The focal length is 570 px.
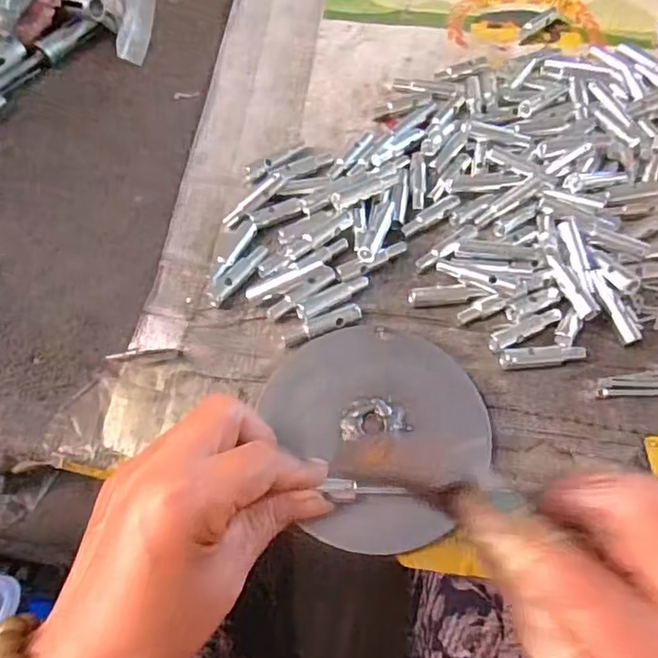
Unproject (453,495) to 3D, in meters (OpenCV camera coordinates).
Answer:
(0.045, 0.060, 0.203)

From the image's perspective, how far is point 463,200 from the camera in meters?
0.40

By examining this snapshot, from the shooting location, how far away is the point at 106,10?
0.47 metres

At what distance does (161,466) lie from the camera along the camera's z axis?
23.6cm

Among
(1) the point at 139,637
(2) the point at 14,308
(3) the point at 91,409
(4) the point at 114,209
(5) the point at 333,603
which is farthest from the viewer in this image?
(5) the point at 333,603

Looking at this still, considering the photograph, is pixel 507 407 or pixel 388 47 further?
pixel 388 47

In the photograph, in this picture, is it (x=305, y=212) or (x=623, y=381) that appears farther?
(x=305, y=212)

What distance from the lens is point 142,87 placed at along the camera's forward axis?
459 mm

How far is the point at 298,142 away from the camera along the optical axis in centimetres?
42.8

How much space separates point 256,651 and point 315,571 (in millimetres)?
451

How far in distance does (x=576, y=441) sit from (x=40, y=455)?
0.985 ft

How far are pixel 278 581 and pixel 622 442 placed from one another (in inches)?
10.22

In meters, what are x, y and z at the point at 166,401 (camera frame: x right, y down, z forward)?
(-0.093, 0.042, 0.323)

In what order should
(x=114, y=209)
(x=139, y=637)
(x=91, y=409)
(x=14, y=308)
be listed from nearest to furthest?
1. (x=139, y=637)
2. (x=91, y=409)
3. (x=14, y=308)
4. (x=114, y=209)

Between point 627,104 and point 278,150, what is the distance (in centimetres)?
27.3

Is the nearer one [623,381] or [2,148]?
[623,381]

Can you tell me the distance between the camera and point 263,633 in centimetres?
40.1

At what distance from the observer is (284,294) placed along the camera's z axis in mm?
353

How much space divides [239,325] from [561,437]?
7.92 inches

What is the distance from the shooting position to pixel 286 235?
379 mm

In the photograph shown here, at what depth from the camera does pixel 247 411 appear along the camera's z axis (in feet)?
0.89

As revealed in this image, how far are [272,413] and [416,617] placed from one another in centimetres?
23.7

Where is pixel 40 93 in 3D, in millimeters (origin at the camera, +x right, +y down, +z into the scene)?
(-227, -186, 447)
